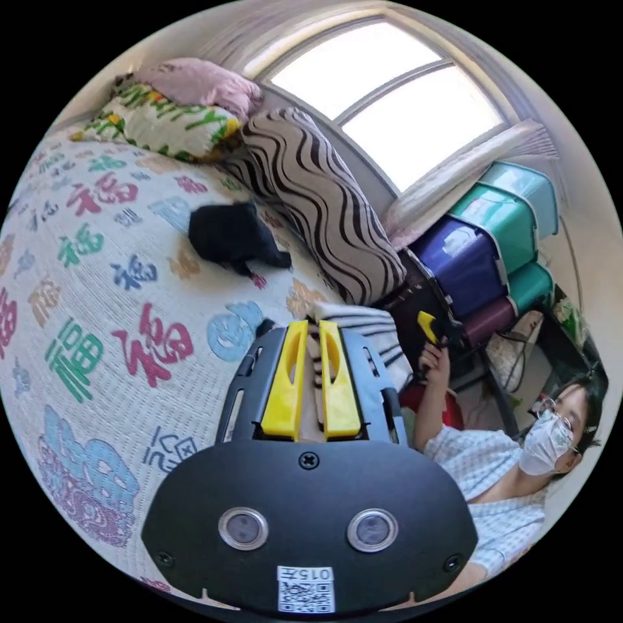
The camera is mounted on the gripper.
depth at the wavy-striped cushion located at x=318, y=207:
0.649 meters
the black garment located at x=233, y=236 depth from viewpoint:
0.330 meters
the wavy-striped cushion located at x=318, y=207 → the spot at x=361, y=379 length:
0.734 meters
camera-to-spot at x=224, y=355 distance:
0.276 meters
